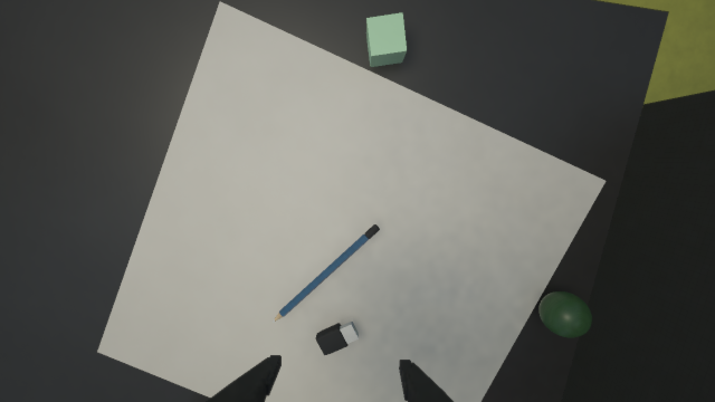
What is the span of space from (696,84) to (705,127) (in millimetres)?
932

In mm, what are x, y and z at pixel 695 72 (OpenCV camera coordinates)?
(1161, -443, 1014)

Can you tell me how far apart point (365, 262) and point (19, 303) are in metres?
0.356

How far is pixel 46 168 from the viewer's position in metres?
0.282

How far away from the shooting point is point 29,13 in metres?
0.264

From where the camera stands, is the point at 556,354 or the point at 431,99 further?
the point at 556,354

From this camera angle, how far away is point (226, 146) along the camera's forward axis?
27.5 centimetres

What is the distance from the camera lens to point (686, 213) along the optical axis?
1.445 feet

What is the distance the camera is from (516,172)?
0.274 meters

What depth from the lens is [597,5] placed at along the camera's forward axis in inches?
10.05

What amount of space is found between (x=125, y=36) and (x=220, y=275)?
23.5 cm

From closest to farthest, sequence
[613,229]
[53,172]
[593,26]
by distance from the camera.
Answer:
[593,26]
[53,172]
[613,229]

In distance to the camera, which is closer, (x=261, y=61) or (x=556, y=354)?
(x=261, y=61)

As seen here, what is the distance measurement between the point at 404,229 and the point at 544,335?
0.180m

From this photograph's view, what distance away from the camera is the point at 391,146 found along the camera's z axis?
0.894 ft

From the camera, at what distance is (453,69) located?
264mm

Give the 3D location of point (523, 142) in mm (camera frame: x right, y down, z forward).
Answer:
(153, -54, 272)

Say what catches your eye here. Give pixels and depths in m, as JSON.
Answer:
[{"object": "cube", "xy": [385, 39], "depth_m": 0.235}, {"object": "ball", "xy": [565, 314], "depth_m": 0.255}, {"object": "plug", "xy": [336, 337], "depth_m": 0.286}, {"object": "pencil", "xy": [327, 271], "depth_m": 0.283}]
